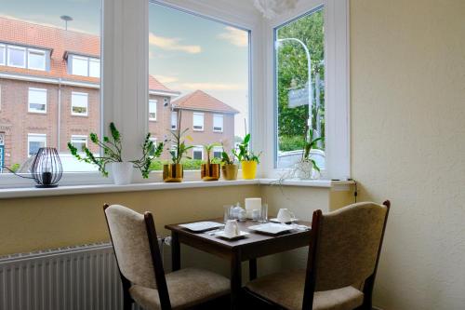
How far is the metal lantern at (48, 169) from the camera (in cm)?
187.3
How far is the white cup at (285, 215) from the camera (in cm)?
205.1
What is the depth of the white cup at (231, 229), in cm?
168.1
